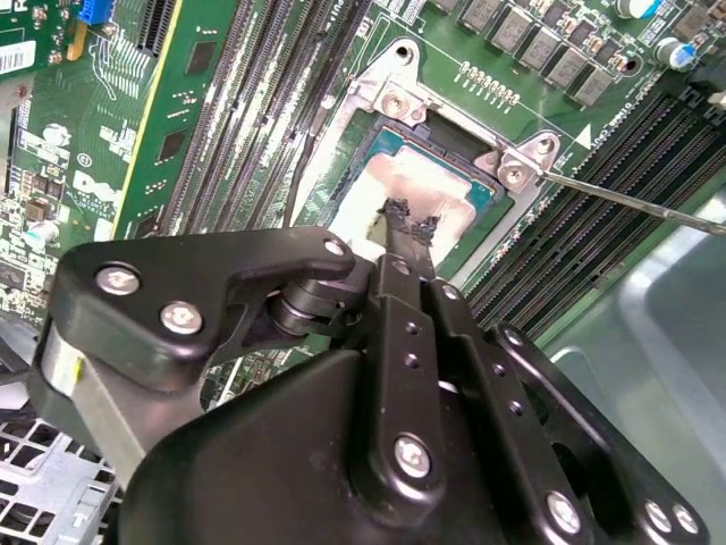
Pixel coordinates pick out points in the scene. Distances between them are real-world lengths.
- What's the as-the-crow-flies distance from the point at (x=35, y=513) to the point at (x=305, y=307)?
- ~210 mm.
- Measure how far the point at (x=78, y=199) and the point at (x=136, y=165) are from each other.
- ~62 mm.
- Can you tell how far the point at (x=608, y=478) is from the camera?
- ~87 mm.
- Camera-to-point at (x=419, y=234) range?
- ~154 mm.
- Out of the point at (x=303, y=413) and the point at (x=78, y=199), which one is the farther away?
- The point at (x=78, y=199).
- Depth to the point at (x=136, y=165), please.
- ~129 mm.
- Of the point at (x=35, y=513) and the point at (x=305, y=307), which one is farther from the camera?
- The point at (x=35, y=513).
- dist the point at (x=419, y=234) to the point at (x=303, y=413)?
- ~96 mm.
